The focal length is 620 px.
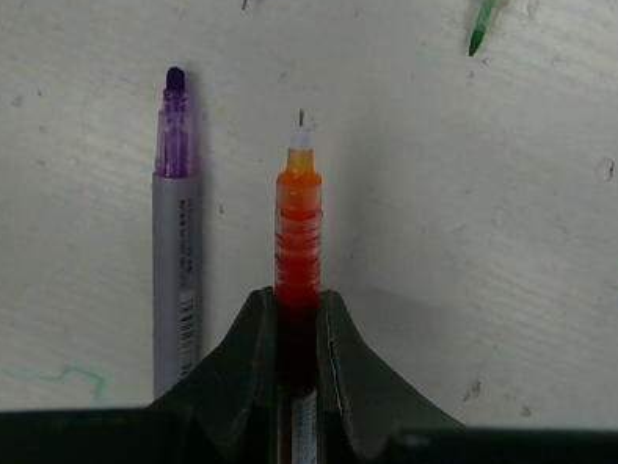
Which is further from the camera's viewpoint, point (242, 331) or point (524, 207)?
point (524, 207)

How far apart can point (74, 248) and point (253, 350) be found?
7.9 cm

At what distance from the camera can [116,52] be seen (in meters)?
0.15

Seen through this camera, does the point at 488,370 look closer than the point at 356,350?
No

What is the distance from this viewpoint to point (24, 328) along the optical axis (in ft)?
0.57

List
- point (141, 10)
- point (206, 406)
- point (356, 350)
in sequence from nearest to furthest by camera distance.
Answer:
point (206, 406) → point (356, 350) → point (141, 10)

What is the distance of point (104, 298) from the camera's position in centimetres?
16.7

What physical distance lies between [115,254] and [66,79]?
47mm

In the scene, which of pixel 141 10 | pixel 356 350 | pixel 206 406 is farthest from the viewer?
pixel 141 10

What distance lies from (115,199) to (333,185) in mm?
56

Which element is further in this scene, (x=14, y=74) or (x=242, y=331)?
(x=14, y=74)

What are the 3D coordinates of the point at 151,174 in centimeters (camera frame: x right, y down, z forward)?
(-4.0, -1.5, 15.6)

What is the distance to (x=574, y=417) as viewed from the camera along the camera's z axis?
16.1cm

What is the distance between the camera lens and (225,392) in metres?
0.09

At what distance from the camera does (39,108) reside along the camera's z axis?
0.15m

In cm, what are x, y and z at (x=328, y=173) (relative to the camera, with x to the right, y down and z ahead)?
(0.5, -1.4, 15.0)

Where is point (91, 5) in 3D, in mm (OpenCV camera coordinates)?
(-52, -54, 144)

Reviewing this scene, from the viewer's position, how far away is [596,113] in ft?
0.45

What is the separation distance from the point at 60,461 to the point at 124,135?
0.394ft

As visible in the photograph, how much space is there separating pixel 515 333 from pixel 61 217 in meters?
0.12

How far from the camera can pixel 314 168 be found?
0.15 meters

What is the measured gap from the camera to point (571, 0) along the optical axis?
13.2 cm
